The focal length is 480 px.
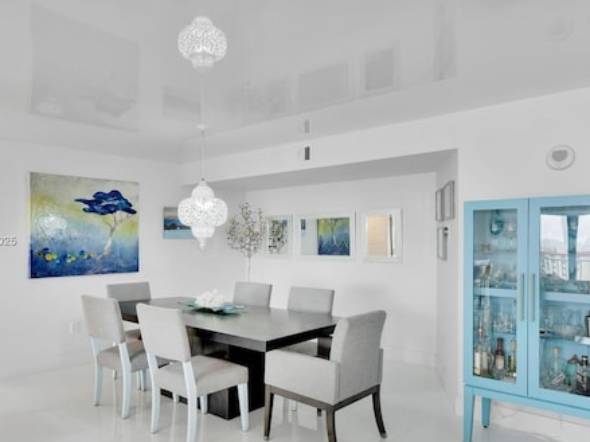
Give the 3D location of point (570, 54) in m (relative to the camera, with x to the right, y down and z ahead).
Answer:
(1.52, -0.92, 2.77)

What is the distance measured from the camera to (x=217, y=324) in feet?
11.6

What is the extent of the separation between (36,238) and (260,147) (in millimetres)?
2539

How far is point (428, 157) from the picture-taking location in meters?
4.33

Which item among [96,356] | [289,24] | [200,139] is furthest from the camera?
[200,139]

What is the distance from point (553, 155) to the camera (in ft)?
11.2

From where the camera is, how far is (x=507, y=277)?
331 centimetres

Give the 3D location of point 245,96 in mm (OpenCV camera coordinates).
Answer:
(-359, -892, 3473)

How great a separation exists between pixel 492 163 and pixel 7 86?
3.50 m

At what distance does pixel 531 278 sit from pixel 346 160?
81.4 inches

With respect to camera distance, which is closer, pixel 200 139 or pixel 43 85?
pixel 43 85

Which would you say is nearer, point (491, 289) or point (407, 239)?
point (491, 289)

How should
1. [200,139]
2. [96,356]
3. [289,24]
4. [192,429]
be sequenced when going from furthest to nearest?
1. [200,139]
2. [96,356]
3. [192,429]
4. [289,24]

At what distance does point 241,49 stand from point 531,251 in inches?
85.7

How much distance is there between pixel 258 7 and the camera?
2.20 metres

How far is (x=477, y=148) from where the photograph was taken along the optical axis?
376 cm

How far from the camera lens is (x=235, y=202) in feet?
23.0

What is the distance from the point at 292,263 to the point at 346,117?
9.65 feet

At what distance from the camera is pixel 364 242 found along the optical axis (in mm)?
5826

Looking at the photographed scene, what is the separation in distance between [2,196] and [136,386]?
2.31 m

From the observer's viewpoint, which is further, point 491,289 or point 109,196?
point 109,196

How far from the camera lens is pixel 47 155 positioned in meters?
5.04

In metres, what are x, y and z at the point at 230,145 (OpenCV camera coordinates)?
(-0.71, -0.82, 5.25)
